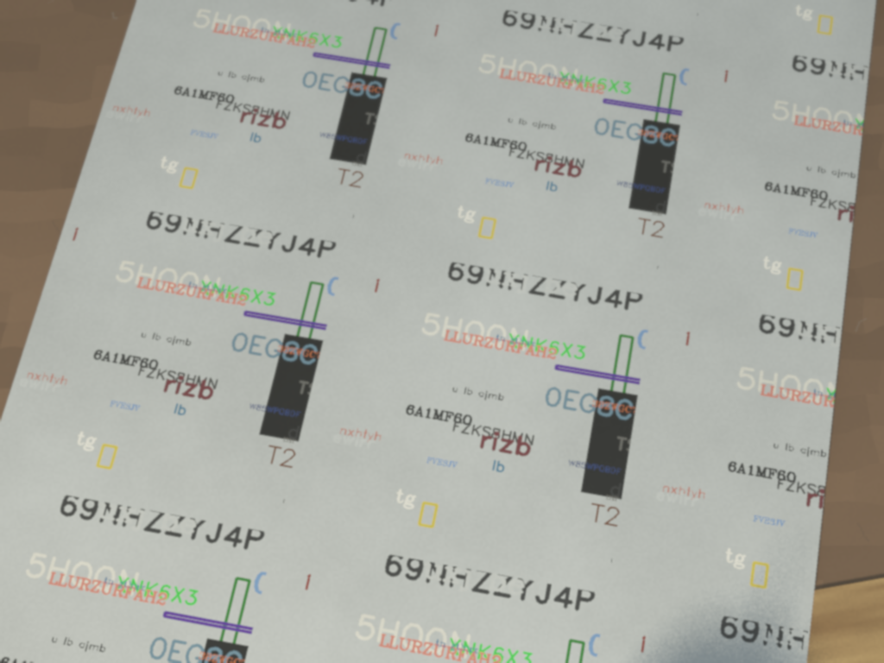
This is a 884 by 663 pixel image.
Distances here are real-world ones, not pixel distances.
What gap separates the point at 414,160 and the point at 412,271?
0.113ft

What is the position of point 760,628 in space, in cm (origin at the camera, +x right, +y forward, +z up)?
(7.8, 42.7, -7.2)

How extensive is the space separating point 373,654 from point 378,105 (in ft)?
0.514

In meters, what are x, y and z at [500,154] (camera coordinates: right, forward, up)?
(0.016, 0.485, 0.049)

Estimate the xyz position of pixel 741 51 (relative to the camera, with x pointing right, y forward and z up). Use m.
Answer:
(0.085, 0.499, 0.080)

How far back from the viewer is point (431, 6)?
50.6 cm

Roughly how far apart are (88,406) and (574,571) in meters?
0.132

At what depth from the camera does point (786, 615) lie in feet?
1.405

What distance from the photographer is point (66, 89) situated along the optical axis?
0.495 meters

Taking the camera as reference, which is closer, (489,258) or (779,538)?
(779,538)

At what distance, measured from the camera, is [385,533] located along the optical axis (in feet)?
1.436

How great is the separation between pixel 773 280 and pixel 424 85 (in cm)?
11.2

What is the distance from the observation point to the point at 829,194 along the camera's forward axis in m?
0.479

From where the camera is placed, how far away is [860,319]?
1.521 ft

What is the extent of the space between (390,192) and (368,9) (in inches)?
2.41

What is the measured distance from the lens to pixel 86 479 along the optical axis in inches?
17.48

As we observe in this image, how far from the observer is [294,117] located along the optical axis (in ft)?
1.607

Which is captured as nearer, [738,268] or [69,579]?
[69,579]

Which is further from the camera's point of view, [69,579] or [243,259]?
[243,259]

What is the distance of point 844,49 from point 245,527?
0.217 meters

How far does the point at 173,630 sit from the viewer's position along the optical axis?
0.427m
